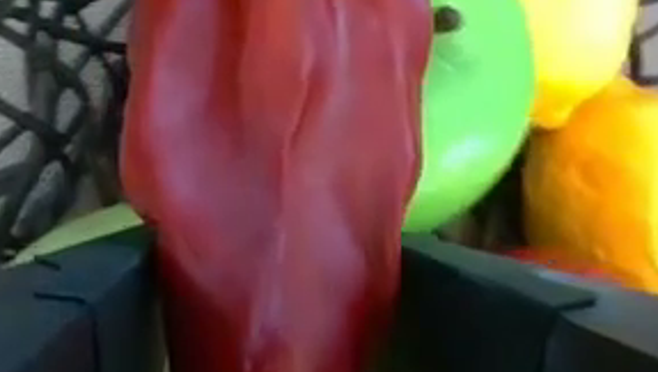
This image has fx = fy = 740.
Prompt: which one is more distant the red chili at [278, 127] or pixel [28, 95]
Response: pixel [28, 95]

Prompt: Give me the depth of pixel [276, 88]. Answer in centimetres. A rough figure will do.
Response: 8 centimetres

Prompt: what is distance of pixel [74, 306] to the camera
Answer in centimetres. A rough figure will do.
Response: 6 centimetres

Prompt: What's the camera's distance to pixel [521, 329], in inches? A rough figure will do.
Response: 3 inches

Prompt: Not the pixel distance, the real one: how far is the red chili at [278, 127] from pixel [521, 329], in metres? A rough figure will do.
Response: 0.03 metres

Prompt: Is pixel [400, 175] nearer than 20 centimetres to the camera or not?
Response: yes

